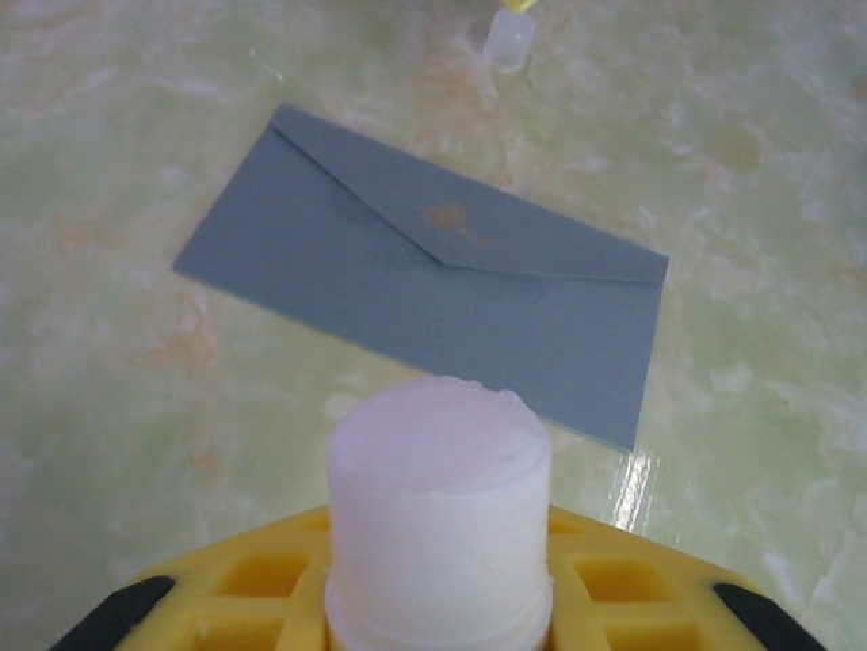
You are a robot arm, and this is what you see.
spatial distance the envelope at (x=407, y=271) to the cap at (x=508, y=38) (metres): 0.16
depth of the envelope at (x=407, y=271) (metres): 0.25
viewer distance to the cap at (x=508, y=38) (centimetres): 31
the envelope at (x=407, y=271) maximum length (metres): 0.22
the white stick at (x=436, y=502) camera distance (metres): 0.05
